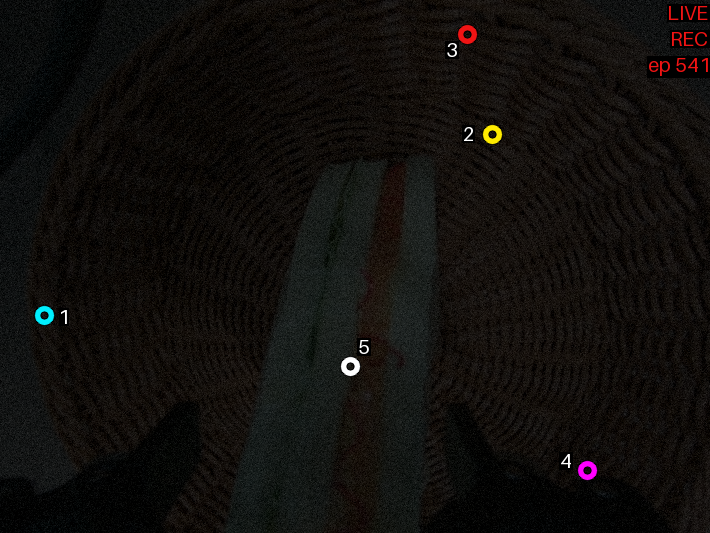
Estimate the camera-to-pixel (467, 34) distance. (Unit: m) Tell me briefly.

It's roughly 0.152 m from the lens.

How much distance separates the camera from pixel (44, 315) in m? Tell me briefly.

0.183 m or so.

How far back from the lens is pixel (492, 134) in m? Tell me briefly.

The camera is 0.187 m from pixel (492, 134).

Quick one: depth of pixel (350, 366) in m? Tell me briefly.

Approximately 0.126 m.

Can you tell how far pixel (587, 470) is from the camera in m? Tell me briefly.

It's 0.197 m away.

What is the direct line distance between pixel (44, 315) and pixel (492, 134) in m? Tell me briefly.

Roughly 0.208 m.

